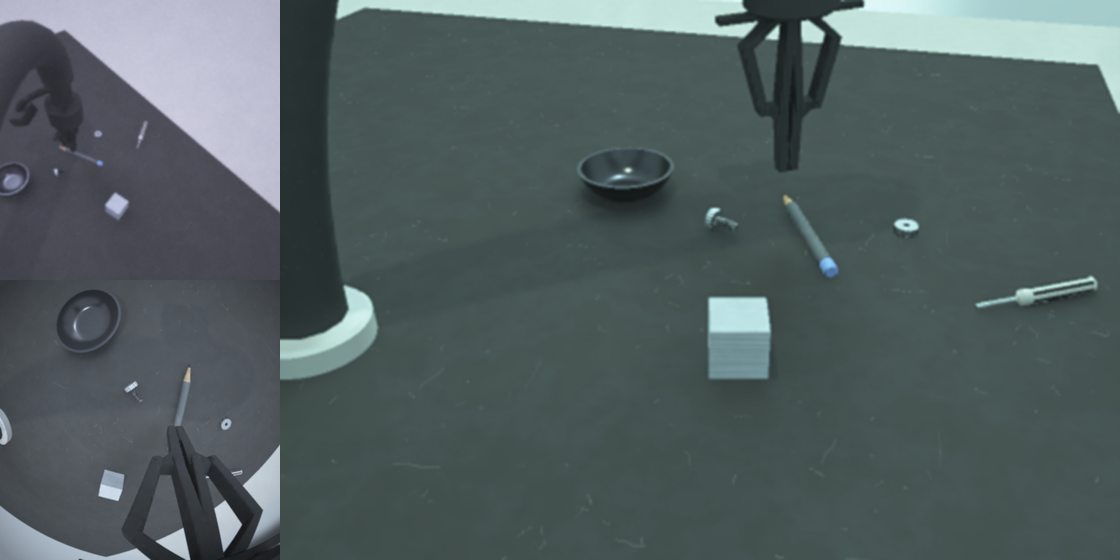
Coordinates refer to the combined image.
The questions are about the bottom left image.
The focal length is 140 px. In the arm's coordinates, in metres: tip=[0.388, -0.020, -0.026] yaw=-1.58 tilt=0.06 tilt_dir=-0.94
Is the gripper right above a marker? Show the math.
Marker: at (182, 398)
Where the gripper would land: (165, 409)
Offset right in the image ≈ 0.022 m
Offset up in the image ≈ 0.020 m
Image right, in the arm's axes = (cos(yaw), sin(yaw)) = (cos(-1.58), sin(-1.58)) = (-0.009, -1.000)
Image up, in the arm's axes = (-sin(yaw), cos(yaw)) = (1.000, -0.009)
Move = offset right × image right + offset up × image up = 0.022 × (-0.009, -1.000) + 0.020 × (1.000, -0.009) = (0.020, -0.022) m
Target = tip + move = (0.388, -0.020) + (0.020, -0.022) = (0.408, -0.042) m
Distance to move = √(0.020² + (-0.022)²) = 0.030 m
Lined up (within 0.02 m)? 0.030 ≥ 0.02, so no
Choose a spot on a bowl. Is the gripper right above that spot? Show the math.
Bowl: at (88, 319)
Where the gripper would land: (165, 409)
Offset right in the image ≈ -0.113 m
Offset up in the image ≈ 0.132 m
Image right, in the arm's axes = (cos(yaw), sin(yaw)) = (cos(-1.58), sin(-1.58)) = (-0.009, -1.000)
Image up, in the arm's axes = (-sin(yaw), cos(yaw)) = (1.000, -0.009)
Move = offset right × image right + offset up × image up = -0.113 × (-0.009, -1.000) + 0.132 × (1.000, -0.009) = (0.133, 0.112) m
Target = tip + move = (0.388, -0.020) + (0.133, 0.112) = (0.521, 0.092) m
Distance to move = √(0.133² + 0.112²) = 0.174 m
Lined up (within 0.02 m)? 0.174 ≥ 0.02, so no
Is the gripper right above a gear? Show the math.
Gear: at (224, 423)
Where the gripper would land: (165, 409)
Offset right in the image ≈ 0.104 m
Offset up in the image ≈ -0.018 m
Image right, in the arm's axes = (cos(yaw), sin(yaw)) = (cos(-1.58), sin(-1.58)) = (-0.009, -1.000)
Image up, in the arm's axes = (-sin(yaw), cos(yaw)) = (1.000, -0.009)
Move = offset right × image right + offset up × image up = 0.104 × (-0.009, -1.000) + (-0.018) × (1.000, -0.009) = (-0.019, -0.104) m
Target = tip + move = (0.388, -0.020) + (-0.019, -0.104) = (0.369, -0.124) m
Distance to move = √((-0.019)² + (-0.104)²) = 0.106 m
Lined up (within 0.02 m)? 0.106 ≥ 0.02, so no
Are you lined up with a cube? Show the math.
Cube: at (111, 485)
Where the gripper would land: (165, 409)
Offset right in the image ≈ -0.087 m
Offset up in the image ≈ -0.130 m
Image right, in the arm's axes = (cos(yaw), sin(yaw)) = (cos(-1.58), sin(-1.58)) = (-0.009, -1.000)
Image up, in the arm's axes = (-sin(yaw), cos(yaw)) = (1.000, -0.009)
Move = offset right × image right + offset up × image up = -0.087 × (-0.009, -1.000) + (-0.130) × (1.000, -0.009) = (-0.129, 0.088) m
Target = tip + move = (0.388, -0.020) + (-0.129, 0.088) = (0.259, 0.068) m
Distance to move = √((-0.129)² + 0.088²) = 0.156 m
Lined up (within 0.02 m)? 0.156 ≥ 0.02, so no
